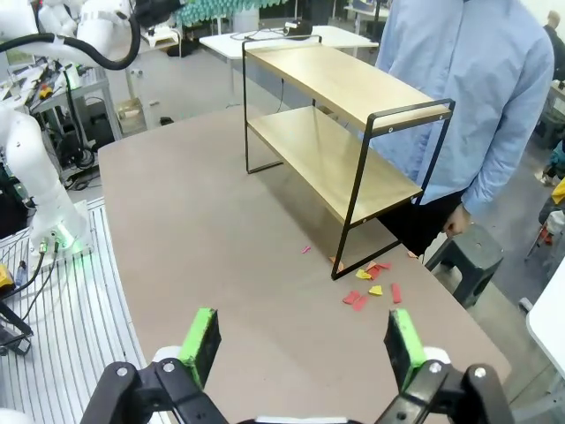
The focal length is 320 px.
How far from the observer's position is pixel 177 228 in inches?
28.43

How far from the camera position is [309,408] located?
1.494 ft

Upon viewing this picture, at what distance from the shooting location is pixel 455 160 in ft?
2.166

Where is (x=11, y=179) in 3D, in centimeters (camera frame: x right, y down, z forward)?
(-201.7, -29.5, 174.6)

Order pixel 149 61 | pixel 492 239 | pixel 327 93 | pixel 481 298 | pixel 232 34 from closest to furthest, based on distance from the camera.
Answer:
pixel 327 93 < pixel 492 239 < pixel 481 298 < pixel 232 34 < pixel 149 61

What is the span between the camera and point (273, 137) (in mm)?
700

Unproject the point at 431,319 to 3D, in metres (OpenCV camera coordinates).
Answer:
(0.299, 0.200, 0.569)

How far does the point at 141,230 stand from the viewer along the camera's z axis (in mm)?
713

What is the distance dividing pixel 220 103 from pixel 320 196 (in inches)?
108.57

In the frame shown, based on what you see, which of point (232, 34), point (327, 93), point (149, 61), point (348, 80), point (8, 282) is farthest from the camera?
point (149, 61)

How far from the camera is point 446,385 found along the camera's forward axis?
8.4 centimetres

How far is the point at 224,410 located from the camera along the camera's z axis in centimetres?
44.7

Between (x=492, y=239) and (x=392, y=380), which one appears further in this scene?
(x=492, y=239)

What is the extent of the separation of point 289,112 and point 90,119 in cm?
232.7

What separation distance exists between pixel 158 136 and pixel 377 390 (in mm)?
975

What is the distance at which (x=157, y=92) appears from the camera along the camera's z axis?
3.253 metres

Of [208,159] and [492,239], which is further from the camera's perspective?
[492,239]

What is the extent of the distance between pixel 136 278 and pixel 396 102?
0.602 m

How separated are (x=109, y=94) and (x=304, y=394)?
88.17 inches

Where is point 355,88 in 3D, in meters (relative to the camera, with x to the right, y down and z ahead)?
(0.121, -0.215, 0.487)

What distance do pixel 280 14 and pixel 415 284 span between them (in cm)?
565.6

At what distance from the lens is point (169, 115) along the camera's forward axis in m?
2.841

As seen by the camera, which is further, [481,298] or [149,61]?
[149,61]
